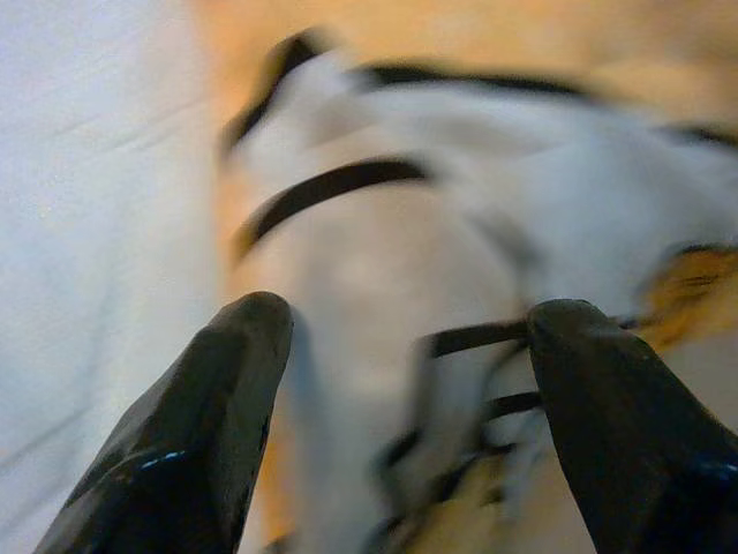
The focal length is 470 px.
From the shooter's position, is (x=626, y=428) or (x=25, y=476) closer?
(x=626, y=428)

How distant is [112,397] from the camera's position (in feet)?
0.368

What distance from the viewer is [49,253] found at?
0.389ft

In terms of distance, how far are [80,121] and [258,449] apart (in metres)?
0.106

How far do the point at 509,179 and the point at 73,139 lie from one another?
0.382ft

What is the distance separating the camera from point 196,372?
6.9cm

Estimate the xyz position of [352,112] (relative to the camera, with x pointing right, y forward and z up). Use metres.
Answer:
(-0.004, 0.104, 0.037)

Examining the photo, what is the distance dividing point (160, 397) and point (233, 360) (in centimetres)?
1.1

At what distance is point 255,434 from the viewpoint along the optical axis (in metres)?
0.079

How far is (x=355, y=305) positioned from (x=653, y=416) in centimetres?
5.9

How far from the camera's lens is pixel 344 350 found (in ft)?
0.336

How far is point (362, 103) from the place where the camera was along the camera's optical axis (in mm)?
104

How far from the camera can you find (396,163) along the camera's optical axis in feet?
0.337

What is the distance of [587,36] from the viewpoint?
0.127 metres

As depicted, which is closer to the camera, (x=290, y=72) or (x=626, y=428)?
(x=626, y=428)

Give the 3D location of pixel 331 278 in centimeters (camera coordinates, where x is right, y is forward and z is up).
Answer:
(-0.9, 10.2, 0.0)

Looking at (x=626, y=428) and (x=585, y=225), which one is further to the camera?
(x=585, y=225)

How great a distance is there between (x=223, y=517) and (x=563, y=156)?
10.6cm

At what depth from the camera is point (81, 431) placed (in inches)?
4.34

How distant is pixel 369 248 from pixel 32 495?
0.310ft

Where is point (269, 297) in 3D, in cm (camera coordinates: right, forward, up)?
(-2.2, 10.2, -0.4)
